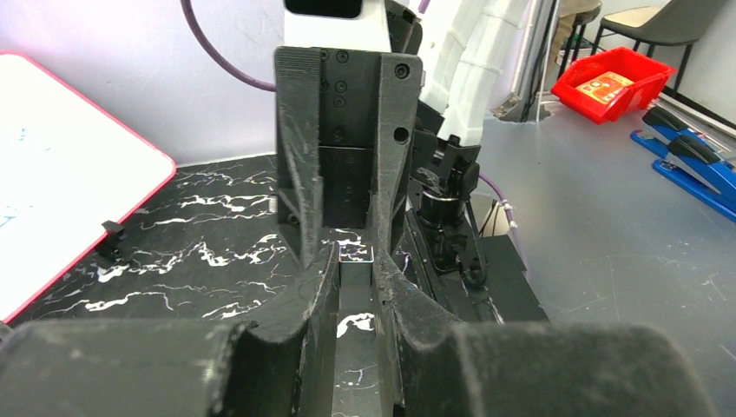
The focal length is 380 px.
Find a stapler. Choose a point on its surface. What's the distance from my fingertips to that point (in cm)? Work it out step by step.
Where the fingertips would meet: at (355, 256), depth: about 14.9 cm
Stapler: at (696, 162), depth: about 54.8 cm
Ahead = object depth - fingertip depth = 54.8 - 14.9 = 39.9 cm
Right of the fingertips: about 49.9 cm
Down from the fingertips: about -9.0 cm
Distance = sqrt(ahead^2 + right^2 + down^2) = sqrt(39.9^2 + 49.9^2 + (-9.0)^2) = 64.5 cm
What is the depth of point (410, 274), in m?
0.487
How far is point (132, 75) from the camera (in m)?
0.614
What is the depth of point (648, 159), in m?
0.634
